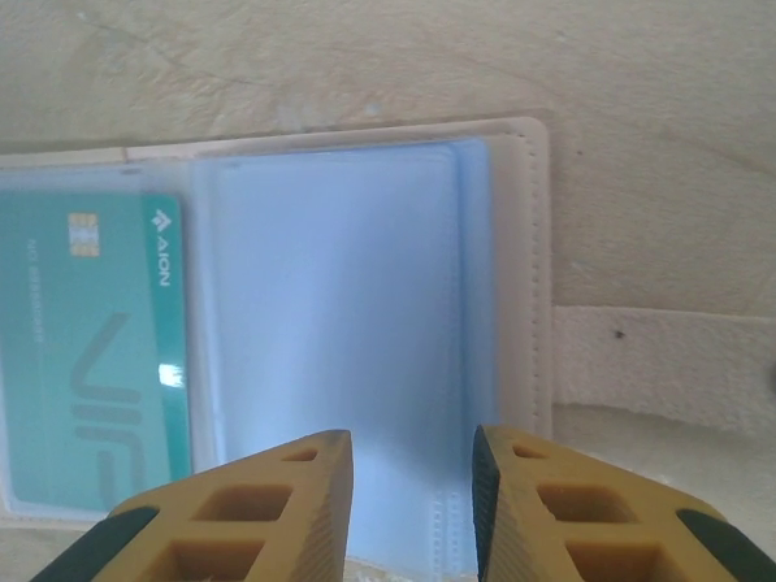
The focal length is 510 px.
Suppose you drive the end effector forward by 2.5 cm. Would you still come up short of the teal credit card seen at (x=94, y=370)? yes
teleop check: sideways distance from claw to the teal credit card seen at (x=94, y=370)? left: 3.4 in
